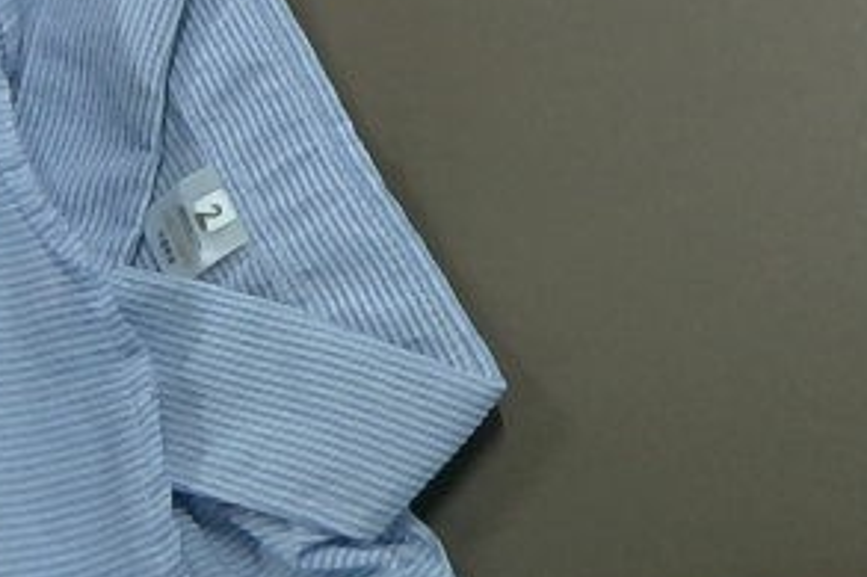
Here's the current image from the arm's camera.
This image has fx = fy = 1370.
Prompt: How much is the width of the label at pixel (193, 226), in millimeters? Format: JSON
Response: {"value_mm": 25}

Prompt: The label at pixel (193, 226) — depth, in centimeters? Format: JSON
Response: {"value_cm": 35.0}

